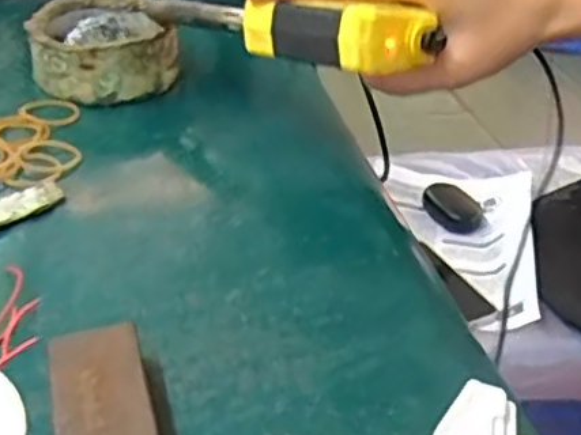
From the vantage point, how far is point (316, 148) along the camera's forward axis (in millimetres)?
445

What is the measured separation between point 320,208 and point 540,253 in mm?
604

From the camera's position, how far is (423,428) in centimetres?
27.1

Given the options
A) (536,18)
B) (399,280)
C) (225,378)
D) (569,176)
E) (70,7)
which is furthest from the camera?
(569,176)

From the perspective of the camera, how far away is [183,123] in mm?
470

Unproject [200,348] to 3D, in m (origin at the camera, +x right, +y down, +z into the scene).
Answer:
(-0.033, 0.048, 0.307)

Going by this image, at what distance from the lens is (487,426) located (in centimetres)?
22.1

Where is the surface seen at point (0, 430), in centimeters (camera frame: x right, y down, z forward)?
(-6.4, 4.7, 18.8)

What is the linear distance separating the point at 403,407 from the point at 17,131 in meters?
0.270

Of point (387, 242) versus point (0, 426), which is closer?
point (0, 426)

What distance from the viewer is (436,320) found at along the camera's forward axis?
0.316 metres

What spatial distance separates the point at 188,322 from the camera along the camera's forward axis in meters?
0.319

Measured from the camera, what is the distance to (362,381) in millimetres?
292

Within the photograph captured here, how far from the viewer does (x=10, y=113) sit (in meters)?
0.466

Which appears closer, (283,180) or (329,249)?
(329,249)

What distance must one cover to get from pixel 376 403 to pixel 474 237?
0.733m

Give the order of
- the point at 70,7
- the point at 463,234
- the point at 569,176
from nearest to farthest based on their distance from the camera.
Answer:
1. the point at 70,7
2. the point at 463,234
3. the point at 569,176

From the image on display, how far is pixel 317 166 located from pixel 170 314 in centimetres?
13.6

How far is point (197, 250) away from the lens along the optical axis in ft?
1.179

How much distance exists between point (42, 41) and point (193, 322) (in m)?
0.227

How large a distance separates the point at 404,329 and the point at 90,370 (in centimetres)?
11.6

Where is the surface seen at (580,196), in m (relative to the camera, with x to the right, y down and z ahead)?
(0.364, -0.027, 1.012)

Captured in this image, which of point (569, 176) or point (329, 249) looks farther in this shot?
point (569, 176)
